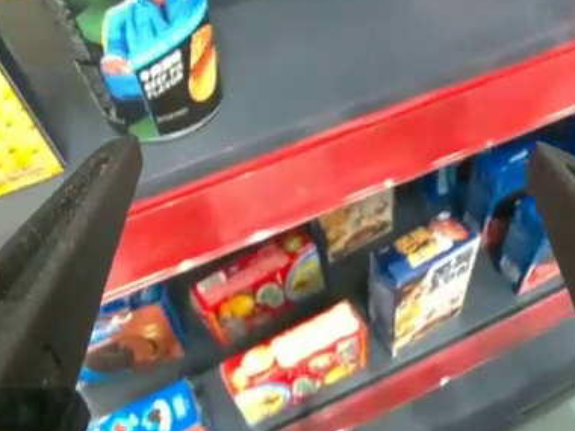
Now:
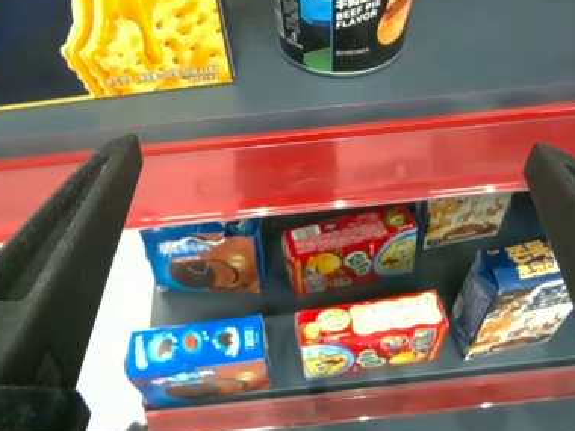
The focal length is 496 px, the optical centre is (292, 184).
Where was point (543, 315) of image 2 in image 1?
[446, 292]
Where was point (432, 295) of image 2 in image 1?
[344, 305]
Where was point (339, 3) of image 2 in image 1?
[143, 76]
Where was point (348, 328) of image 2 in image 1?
[274, 364]
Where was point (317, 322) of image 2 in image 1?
[242, 368]
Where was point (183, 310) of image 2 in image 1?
[108, 399]
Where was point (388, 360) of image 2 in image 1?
[322, 381]
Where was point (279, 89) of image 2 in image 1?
hidden
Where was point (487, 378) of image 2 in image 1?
[417, 366]
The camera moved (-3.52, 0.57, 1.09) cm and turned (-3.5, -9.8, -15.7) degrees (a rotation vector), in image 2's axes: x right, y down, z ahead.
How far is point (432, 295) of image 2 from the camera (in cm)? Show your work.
Same point in image 1: (344, 305)
Lens distortion: small
Without the rotation = (344, 305) rotated by (3.5, 9.8, 15.7) degrees = (398, 298)
Disparity in x = 398 − 432 = -34 px
Pixels from centre = 398 − 292 = 106 px
Depth = (focal length × move right − pixels from centre × move ahead) ÷ disparity = (496 × (-3.52) − 106 × 1.09) ÷ (-34) = (-1745.92 − 115.54) ÷ (-34) = -1861.46 ÷ (-34) = 54.7 cm
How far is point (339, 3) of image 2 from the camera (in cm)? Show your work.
Same point in image 1: (143, 76)
Lens distortion: small
Without the rotation = (143, 76) rotated by (3.5, 9.8, 15.7) degrees = (267, 23)
Disparity in x = 267 − 339 = -72 px
Pixels from centre = 267 − 292 = -25 px
Depth = (focal length × move right − pixels from centre × move ahead) ÷ disparity = (496 × (-3.52) − (-25) × 1.09) ÷ (-72) = (-1745.92 − (-27.25)) ÷ (-72) = -1718.67 ÷ (-72) = 23.9 cm
